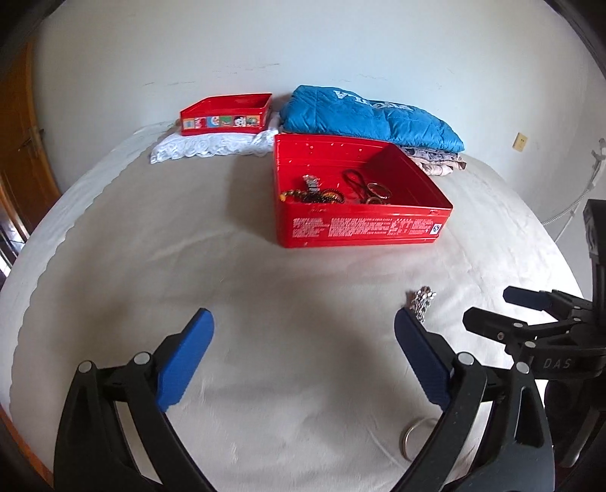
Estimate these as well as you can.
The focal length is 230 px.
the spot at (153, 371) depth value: 2.4 inches
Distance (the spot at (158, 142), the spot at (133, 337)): 23.2 inches
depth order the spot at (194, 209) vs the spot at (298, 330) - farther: the spot at (194, 209)
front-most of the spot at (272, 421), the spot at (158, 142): the spot at (272, 421)
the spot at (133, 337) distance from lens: 7.2 inches
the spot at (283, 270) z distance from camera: 10.4 inches
